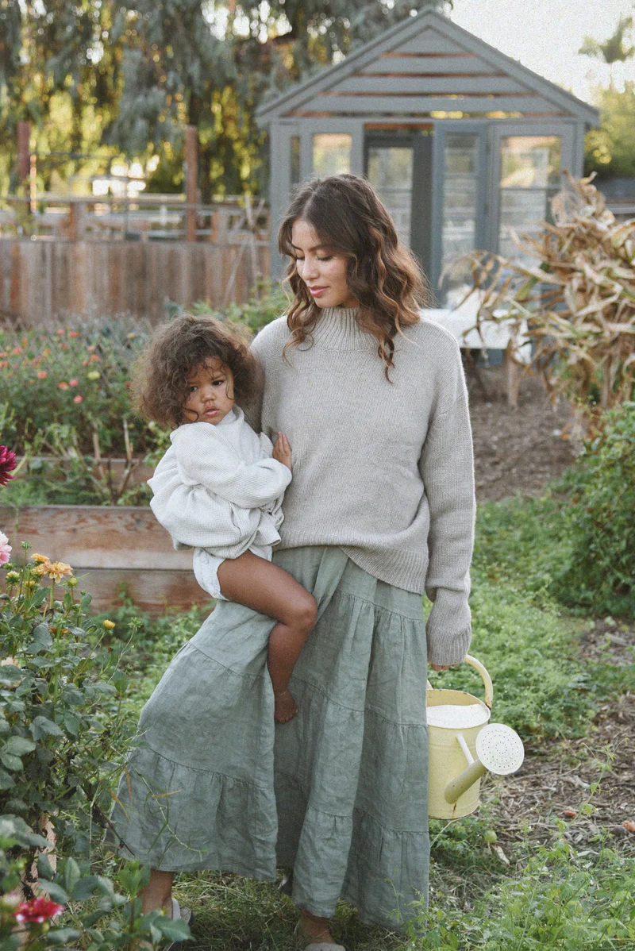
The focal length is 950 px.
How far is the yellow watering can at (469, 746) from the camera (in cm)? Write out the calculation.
Edge pixels: (467, 654), (469, 814)
Real size ≈ 38.3 cm
Size in pixels = √((469 − 467)² + (814 − 654)²) = 160 px
Depth = focal length × real size / size in pixels = 950 × 38.3 / 160 = 227.4 cm
